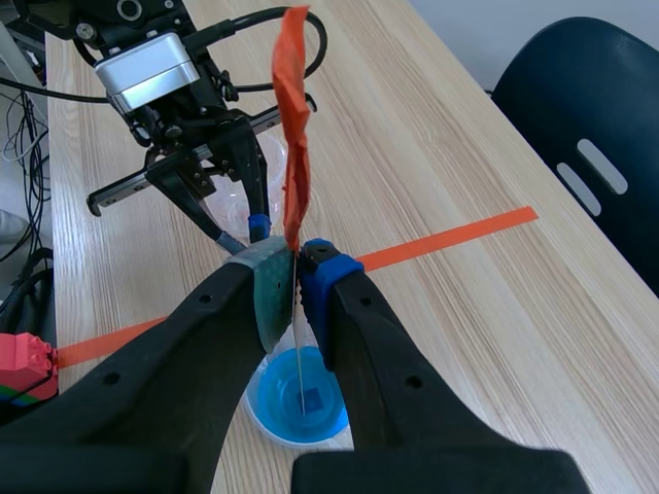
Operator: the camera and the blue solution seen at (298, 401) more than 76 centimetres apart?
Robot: no
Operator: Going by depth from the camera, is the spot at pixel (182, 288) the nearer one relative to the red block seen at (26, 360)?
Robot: no
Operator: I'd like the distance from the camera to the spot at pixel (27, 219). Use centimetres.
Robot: 120.2 centimetres from the camera.
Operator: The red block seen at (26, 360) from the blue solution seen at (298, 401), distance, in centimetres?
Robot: approx 23.0 centimetres
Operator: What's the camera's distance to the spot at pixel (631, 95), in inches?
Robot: Close to 22.3 inches.
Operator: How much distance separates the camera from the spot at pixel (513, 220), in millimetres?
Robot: The depth is 484 millimetres.
